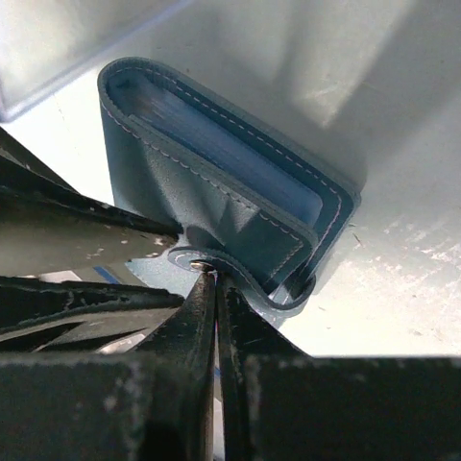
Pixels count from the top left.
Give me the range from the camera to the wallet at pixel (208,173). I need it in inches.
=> 4.3
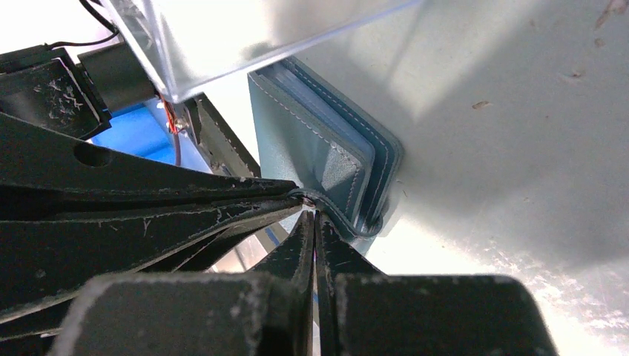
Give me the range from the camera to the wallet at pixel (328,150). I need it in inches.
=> 4.4
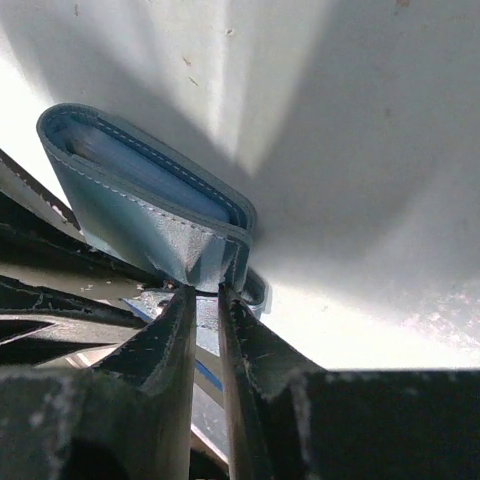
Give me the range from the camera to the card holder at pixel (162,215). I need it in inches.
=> 4.9
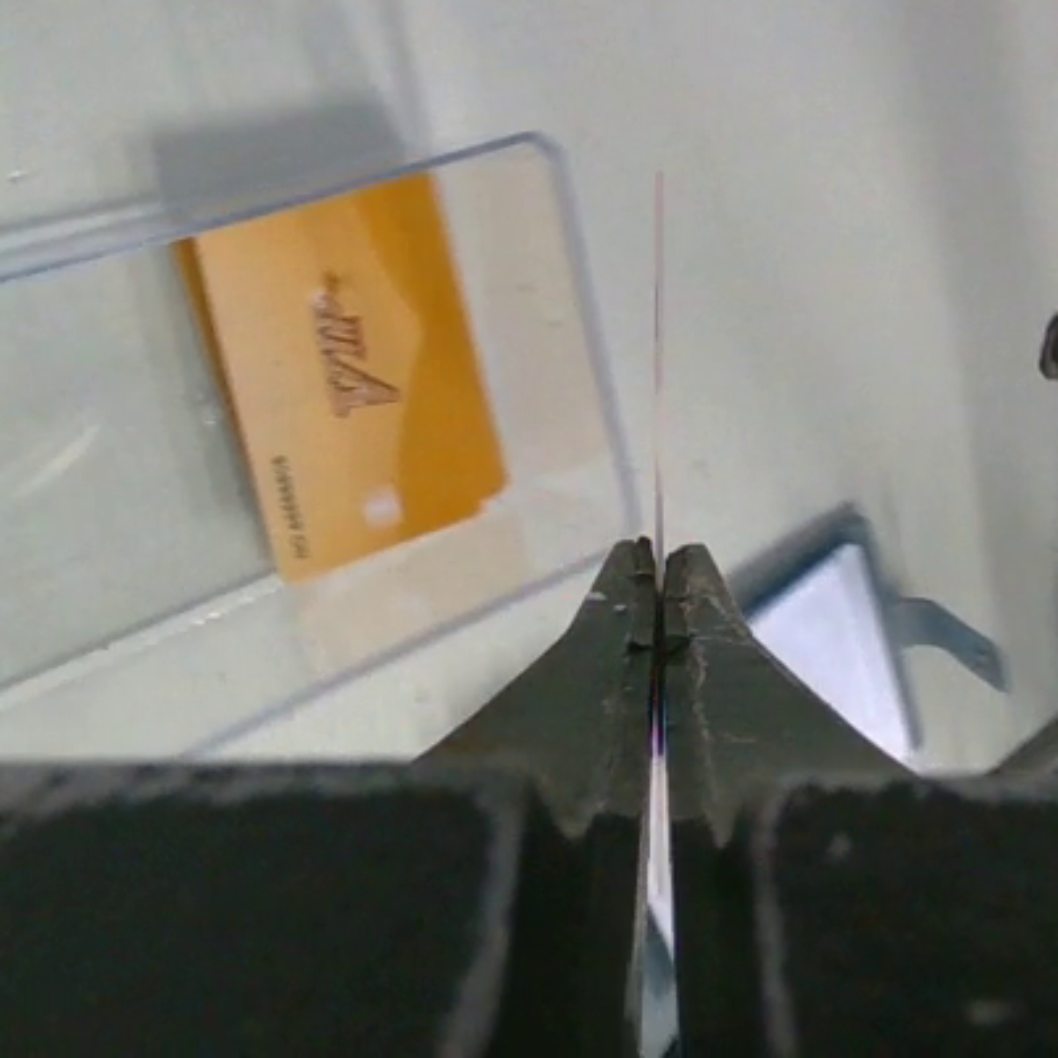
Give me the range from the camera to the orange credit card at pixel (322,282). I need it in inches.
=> 10.1
